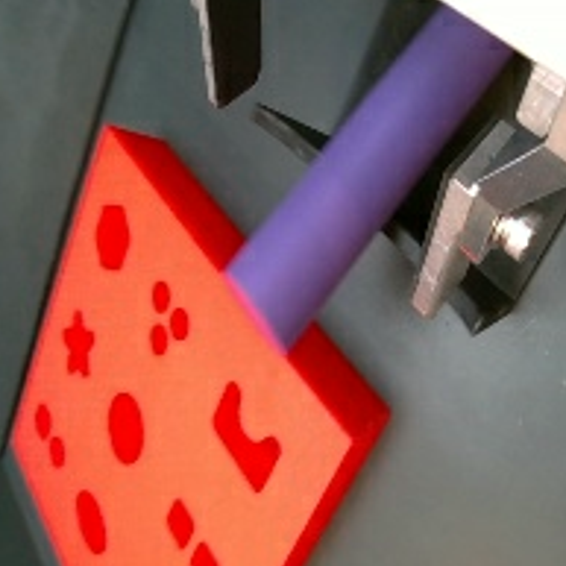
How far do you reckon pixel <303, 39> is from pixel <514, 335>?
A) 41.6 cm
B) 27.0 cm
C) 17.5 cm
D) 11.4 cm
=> C) 17.5 cm
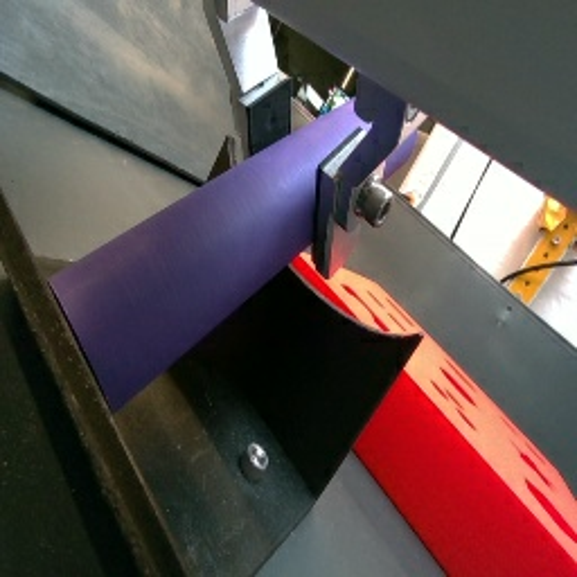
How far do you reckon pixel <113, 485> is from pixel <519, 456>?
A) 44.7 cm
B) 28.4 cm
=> B) 28.4 cm
